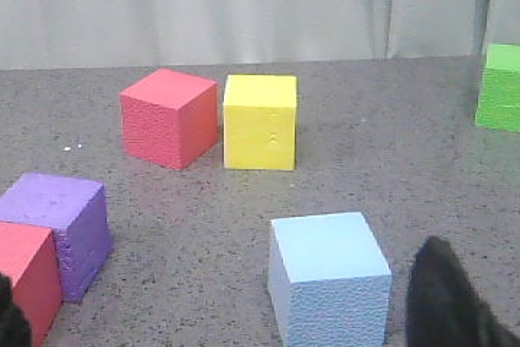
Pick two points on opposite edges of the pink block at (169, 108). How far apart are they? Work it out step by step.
Physical size ≈ 8.8 cm
Endpoints: (169, 70), (169, 166)
Size in the image = 166 − 70 = 96 px
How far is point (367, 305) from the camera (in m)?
0.410
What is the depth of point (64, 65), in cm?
79.4
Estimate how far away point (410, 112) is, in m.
0.696
